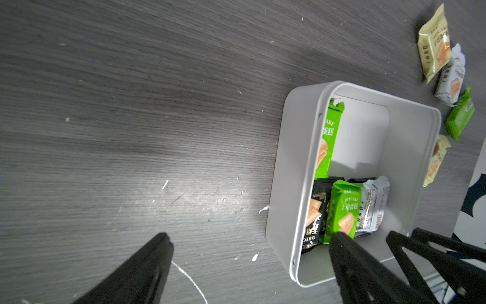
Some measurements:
[request] How far does the hand have to reach forward to get level with the storage box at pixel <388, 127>? A rough figure will do. Reply in plain English.
[reply] Depth-wise, along the approach, the storage box lies in front of the fingers by 7 in.
[request] In the wrist view, how should the gripper be shifted to sit in line with the storage box? A rough figure will do. Reply in plain English.
[reply] The planar move that aligns the end effector with the storage box is 8 in to the right and 0 in up.
[request] Is the tool tip left of the green packet at pixel <345, 203>? Write 1 for yes and 0 for no.
[reply] 1
[request] Along the approach axis, how far is the green packet at pixel <345, 203> ahead of the jaws? A rough figure will do. Reply in plain English.
[reply] Ignoring sideways offset, the green packet at pixel <345, 203> is ahead of the fingertips along the tool axis by 4 in.
